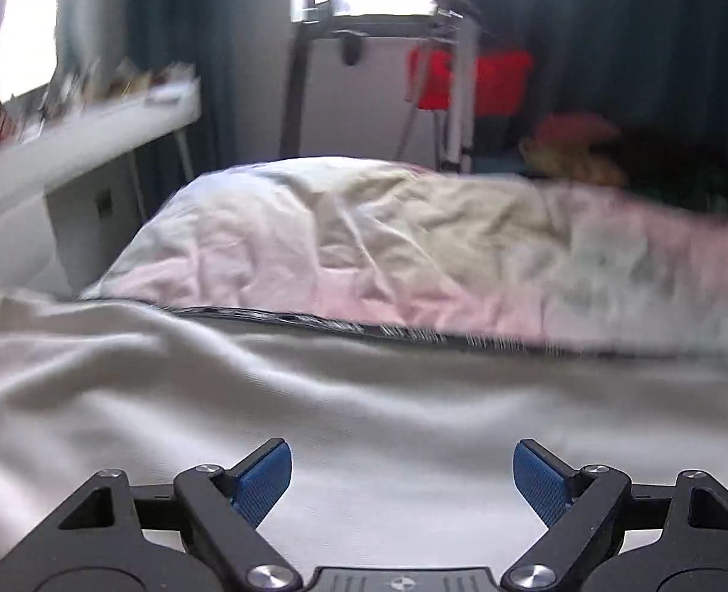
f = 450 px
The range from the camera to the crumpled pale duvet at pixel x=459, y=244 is 47 centimetres.
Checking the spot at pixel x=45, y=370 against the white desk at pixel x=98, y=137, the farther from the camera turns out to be the white desk at pixel x=98, y=137.
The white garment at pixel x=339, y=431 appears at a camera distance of 24 centimetres.
